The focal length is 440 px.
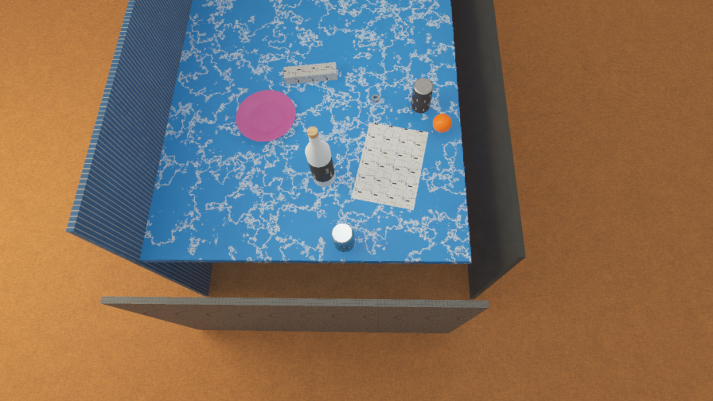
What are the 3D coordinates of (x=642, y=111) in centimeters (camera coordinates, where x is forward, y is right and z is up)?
(225.4, 145.2, 45.0)

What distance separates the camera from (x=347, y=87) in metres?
1.641

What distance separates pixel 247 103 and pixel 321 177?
1.468ft

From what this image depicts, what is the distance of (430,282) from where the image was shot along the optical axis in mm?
1982

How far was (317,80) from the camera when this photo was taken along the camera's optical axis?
1650 mm

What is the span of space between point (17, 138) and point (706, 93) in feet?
11.842

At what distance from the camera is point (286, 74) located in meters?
1.625

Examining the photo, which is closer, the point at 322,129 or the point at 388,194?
the point at 388,194

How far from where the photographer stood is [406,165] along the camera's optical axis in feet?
4.954

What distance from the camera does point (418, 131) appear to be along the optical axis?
5.108 feet

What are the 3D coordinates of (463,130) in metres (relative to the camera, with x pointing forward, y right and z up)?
(2.097, 0.506, 0.329)

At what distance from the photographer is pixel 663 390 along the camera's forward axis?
1780 mm

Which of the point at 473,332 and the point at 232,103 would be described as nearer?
the point at 232,103

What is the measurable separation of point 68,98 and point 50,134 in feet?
0.768

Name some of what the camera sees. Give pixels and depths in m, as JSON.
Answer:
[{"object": "bottle", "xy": [319, 159], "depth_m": 1.317}, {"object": "box", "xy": [310, 73], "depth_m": 1.621}, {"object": "jar", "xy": [343, 237], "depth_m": 1.319}, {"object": "plate", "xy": [266, 115], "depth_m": 1.606}]

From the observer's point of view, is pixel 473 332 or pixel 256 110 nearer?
pixel 256 110

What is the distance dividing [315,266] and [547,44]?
1.743 metres

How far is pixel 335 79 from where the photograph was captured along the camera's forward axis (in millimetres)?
1650
